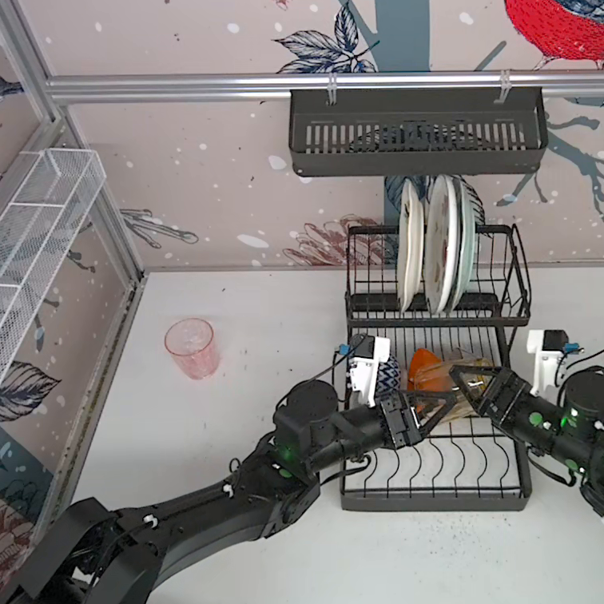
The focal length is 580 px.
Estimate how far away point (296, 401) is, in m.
0.635
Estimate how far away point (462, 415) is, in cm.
76.4
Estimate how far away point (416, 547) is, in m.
0.868
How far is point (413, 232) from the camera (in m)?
0.764
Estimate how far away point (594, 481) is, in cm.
62.2
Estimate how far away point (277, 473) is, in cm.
65.5
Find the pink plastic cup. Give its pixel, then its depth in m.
(195, 342), 1.031 m
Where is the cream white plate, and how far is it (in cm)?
(411, 220), 76.2 cm
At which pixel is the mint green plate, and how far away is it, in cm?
(456, 210), 76.7 cm
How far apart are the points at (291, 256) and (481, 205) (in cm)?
41.8
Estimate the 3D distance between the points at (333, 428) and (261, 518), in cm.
11.8
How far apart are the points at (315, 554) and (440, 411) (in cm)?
32.7
